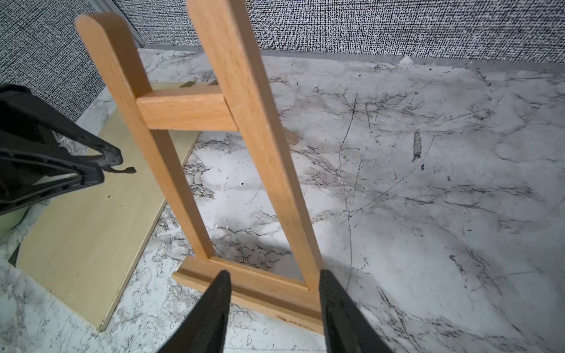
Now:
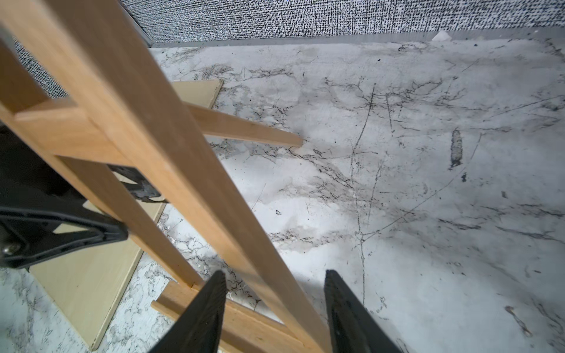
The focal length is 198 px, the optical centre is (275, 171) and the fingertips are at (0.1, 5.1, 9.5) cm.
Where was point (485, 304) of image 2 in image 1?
[437, 255]
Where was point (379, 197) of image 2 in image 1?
[361, 183]
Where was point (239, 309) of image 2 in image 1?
[254, 270]
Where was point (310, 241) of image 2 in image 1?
[308, 219]
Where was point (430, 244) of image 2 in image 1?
[399, 216]
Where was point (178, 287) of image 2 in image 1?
[196, 260]
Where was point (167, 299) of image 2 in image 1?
[186, 270]
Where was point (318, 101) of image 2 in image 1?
[310, 106]
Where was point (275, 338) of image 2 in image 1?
[285, 288]
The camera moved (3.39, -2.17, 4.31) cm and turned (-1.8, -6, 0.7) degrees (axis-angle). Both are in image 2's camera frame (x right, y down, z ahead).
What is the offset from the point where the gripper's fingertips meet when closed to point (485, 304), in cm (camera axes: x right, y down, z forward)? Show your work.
In image 1: (437, 255)
Lens distortion: small
Corrected for the turn = (437, 255) rotated by (1.8, 6, -0.7) degrees = (474, 253)
Parallax in y = 253 - 304 = -51 px
Pixels from centre = 253 - 171 = 82 px
Depth = (focal length * move down - pixels from centre * move ahead) / parallax = (198 * (-2.17) - 82 * 4.31) / (-51) = (-429.66 - 353.42) / (-51) = -783.08 / (-51) = 15.4 cm
Right of the camera ≈ 16.4 cm
Down from the camera ≈ 9.7 cm
Offset = (right, down, depth) - fingertips = (16.4, 9.7, 15.4) - (0.1, 5.1, 9.5) = (16.3, 4.6, 5.9) cm
Is that point where the fingertips would close? no
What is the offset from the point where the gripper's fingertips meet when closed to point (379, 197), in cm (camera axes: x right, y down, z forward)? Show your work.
In image 1: (361, 183)
Lens distortion: small
Corrected for the turn = (361, 183) rotated by (1.8, 6, -0.7) degrees = (387, 176)
Parallax in y = 176 - 197 = -21 px
Pixels from centre = 176 - 171 = 5 px
Depth = (focal length * move down - pixels from centre * move ahead) / parallax = (198 * (-2.17) - 5 * 4.31) / (-21) = (-429.66 - 21.55) / (-21) = -451.21 / (-21) = 21.5 cm
Right of the camera ≈ 11.4 cm
Down from the camera ≈ 2.7 cm
Offset = (right, down, depth) - fingertips = (11.4, 2.7, 21.5) - (0.1, 5.1, 9.5) = (11.3, -2.4, 12.0) cm
Is that point where the fingertips would close? no
